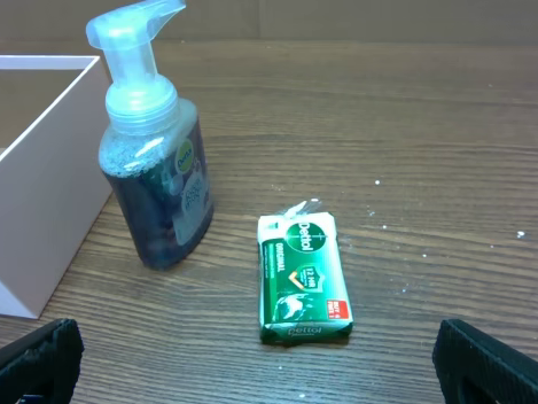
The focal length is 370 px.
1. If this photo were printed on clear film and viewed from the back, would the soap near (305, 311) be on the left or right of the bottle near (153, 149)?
left
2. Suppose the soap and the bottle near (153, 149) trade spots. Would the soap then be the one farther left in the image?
yes
